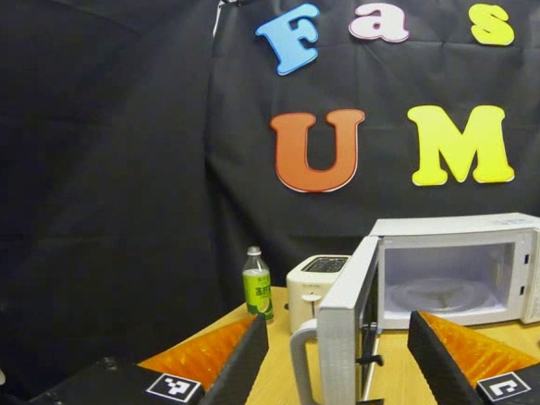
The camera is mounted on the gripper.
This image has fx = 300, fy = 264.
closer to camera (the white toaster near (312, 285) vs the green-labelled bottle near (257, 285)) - The white toaster.
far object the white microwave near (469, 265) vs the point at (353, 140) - The point at (353, 140).
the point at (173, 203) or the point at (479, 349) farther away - The point at (173, 203).
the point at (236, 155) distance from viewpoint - 95.6 cm.
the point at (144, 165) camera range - 80.7 cm.
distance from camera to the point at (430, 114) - 78.3 cm.
